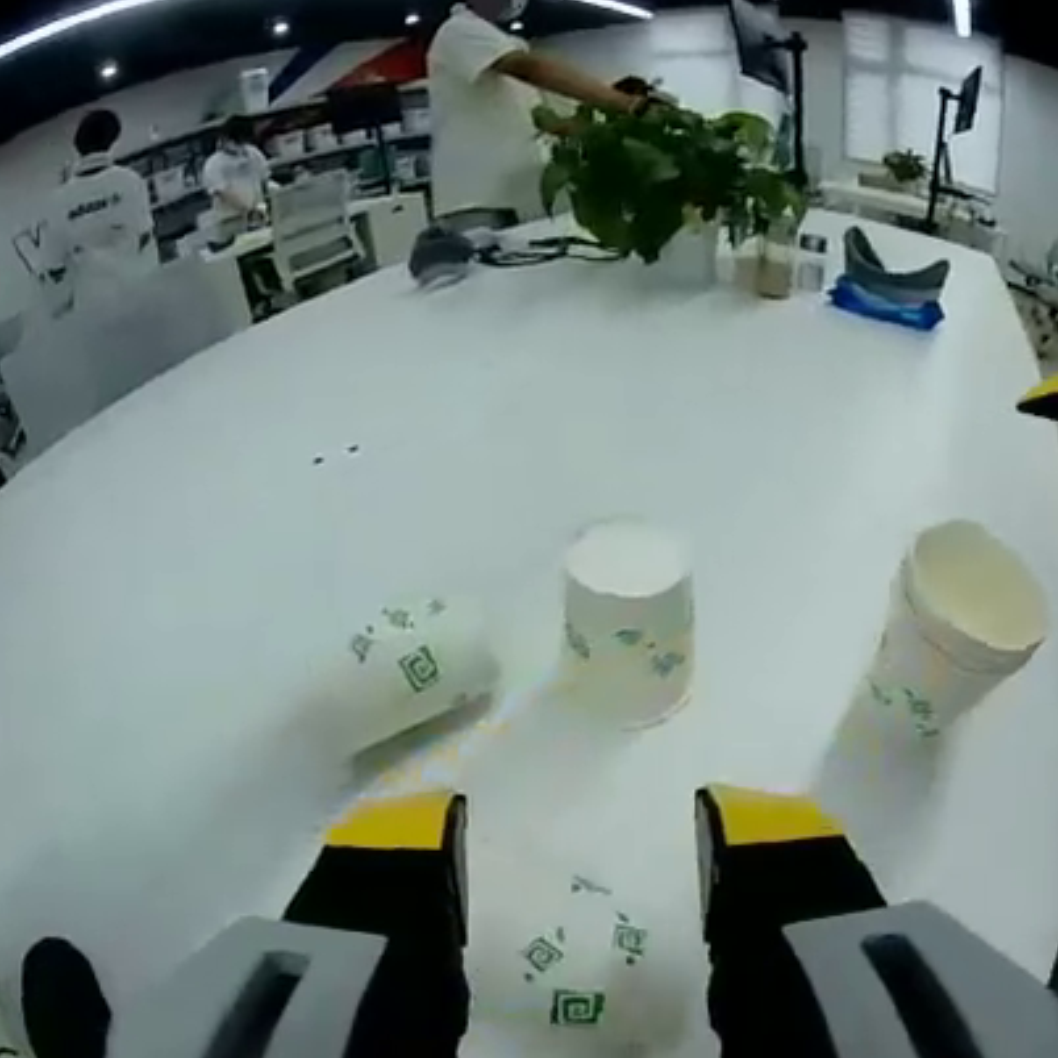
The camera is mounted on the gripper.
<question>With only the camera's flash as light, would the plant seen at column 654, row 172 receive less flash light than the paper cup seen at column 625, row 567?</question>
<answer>yes</answer>
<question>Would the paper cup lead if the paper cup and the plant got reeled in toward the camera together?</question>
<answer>yes</answer>
